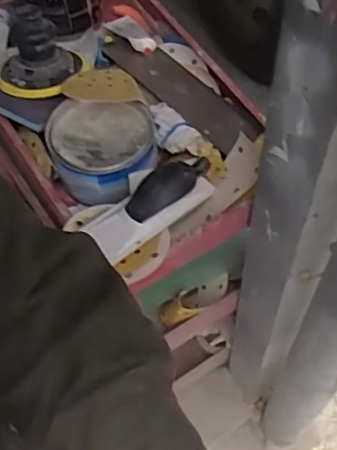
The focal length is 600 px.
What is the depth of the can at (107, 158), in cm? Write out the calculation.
Opposite edges: (47, 150), (157, 150)
True size ≈ 16.2 cm
Size in the image = 157 − 47 = 110 px
Distance = focal length × true size ÷ size in the image = 600 × 16.2 ÷ 110 = 88.4 cm
